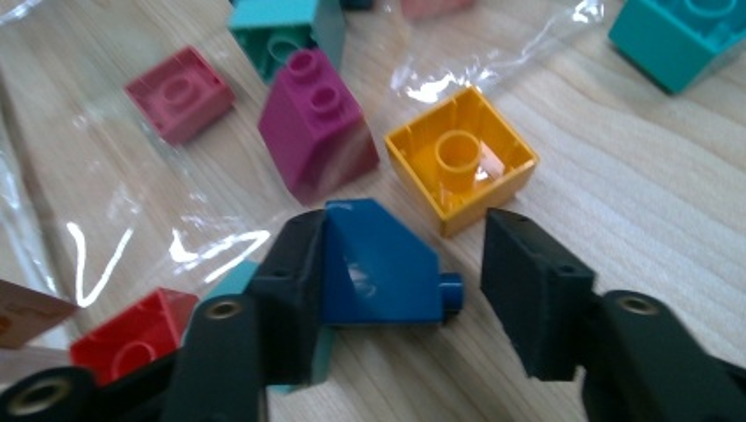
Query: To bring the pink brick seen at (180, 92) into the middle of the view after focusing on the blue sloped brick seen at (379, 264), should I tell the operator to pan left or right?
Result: left
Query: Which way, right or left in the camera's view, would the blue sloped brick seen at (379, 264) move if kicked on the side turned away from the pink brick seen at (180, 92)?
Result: left
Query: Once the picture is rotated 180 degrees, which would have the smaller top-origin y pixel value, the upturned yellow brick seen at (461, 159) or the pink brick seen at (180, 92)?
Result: the upturned yellow brick
